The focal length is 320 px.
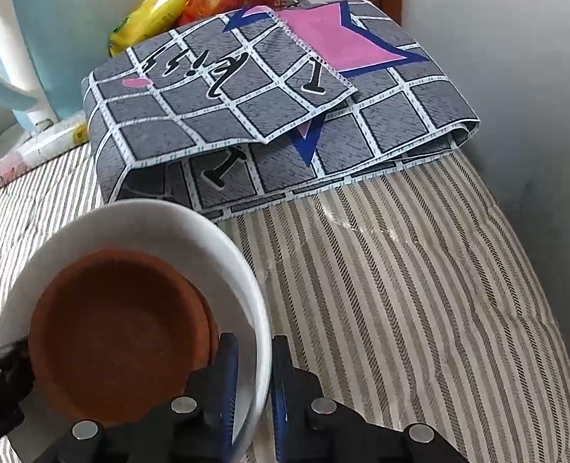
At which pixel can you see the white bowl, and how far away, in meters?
[164, 226], 0.122 meters

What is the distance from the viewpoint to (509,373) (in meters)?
0.123

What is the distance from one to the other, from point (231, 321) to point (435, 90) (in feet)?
0.616

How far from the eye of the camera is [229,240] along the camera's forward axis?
109mm

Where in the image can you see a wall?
[533, 65]

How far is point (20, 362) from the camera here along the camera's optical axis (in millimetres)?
85

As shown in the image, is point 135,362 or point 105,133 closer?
point 135,362

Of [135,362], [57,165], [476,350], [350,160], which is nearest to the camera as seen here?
[135,362]

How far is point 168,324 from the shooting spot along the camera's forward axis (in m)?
0.114

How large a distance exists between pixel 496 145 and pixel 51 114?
0.481 meters

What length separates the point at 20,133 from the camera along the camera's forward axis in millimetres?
322

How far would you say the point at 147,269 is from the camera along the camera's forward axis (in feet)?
0.372

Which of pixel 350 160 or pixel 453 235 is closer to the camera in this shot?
pixel 453 235

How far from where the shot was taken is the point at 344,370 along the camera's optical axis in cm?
13.5

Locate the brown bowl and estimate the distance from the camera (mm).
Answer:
(113, 340), 108 mm

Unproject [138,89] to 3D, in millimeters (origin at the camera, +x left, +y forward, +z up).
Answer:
(102, 197, 106)

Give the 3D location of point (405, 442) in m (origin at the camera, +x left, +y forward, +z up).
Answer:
(-0.031, 0.061, -0.049)

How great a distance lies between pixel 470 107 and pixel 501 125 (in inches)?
6.31

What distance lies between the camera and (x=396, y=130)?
18.6cm

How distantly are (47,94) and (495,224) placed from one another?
40.1 cm
